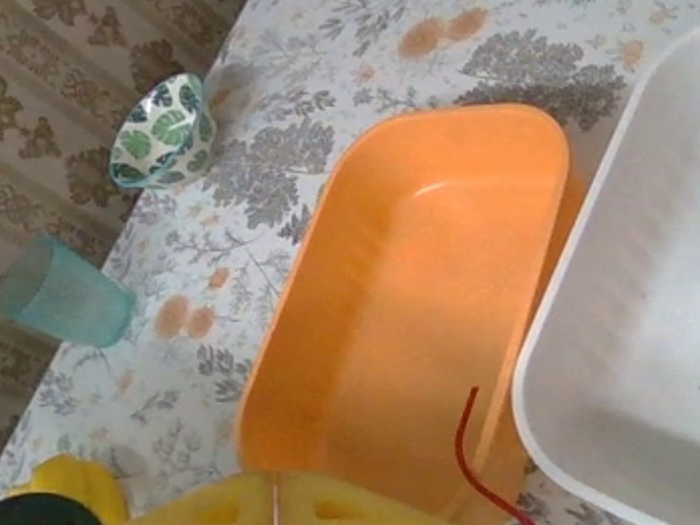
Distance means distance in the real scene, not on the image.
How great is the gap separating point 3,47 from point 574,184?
0.577 metres

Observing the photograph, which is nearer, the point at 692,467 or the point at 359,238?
the point at 692,467

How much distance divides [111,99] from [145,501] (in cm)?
44.3

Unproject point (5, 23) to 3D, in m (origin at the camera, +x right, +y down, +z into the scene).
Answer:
(-0.337, -0.234, 0.724)

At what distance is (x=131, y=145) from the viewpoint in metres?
0.743

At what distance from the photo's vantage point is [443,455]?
44.4 cm

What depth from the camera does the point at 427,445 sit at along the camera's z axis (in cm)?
45.3

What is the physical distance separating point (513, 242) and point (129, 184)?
0.380 metres

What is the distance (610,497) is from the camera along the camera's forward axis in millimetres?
322

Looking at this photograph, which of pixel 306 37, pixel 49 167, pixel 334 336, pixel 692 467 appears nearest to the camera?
pixel 692 467

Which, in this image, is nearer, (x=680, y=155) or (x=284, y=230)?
(x=680, y=155)

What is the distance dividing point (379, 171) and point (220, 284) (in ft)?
0.600

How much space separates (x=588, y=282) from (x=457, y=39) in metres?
0.274

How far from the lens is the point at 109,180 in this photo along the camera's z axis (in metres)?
0.834

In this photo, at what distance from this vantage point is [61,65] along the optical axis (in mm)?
774

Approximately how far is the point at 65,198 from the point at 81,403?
238 millimetres

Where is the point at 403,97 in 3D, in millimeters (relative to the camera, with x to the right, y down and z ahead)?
(40, -127, 605)

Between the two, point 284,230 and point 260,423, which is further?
point 284,230

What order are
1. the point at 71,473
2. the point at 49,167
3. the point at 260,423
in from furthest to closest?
the point at 49,167 → the point at 71,473 → the point at 260,423

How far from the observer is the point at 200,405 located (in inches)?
22.99

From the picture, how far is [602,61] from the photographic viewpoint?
1.657 feet

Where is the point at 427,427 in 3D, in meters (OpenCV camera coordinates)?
(0.043, 0.093, 0.458)

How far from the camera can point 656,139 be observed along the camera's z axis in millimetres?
413
